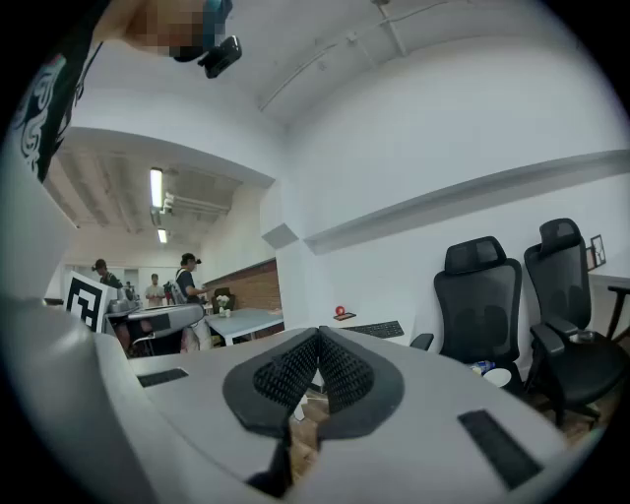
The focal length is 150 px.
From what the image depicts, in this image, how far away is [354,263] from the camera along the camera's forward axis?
4.139 ft

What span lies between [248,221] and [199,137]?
161.2cm

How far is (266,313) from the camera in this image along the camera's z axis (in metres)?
2.009

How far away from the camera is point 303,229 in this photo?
1.453m

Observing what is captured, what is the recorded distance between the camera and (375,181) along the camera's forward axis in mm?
1003

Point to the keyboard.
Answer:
(375,330)

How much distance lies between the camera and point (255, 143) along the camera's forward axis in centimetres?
140.9

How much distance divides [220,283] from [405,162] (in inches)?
181.90

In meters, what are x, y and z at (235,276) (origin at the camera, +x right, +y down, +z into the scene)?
(-1.780, 0.531, 3.035)

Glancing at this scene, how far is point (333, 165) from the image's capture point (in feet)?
4.136

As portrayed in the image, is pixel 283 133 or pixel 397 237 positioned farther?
pixel 283 133

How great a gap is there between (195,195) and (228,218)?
100.0 cm

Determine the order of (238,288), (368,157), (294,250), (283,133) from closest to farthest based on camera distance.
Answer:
(368,157) < (294,250) < (283,133) < (238,288)

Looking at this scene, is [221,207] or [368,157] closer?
[368,157]

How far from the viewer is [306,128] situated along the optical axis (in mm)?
1550

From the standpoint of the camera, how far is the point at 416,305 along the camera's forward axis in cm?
91.7

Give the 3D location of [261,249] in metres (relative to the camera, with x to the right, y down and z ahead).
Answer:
(-0.808, -0.037, 2.109)

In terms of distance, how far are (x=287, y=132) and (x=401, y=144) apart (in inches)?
66.32
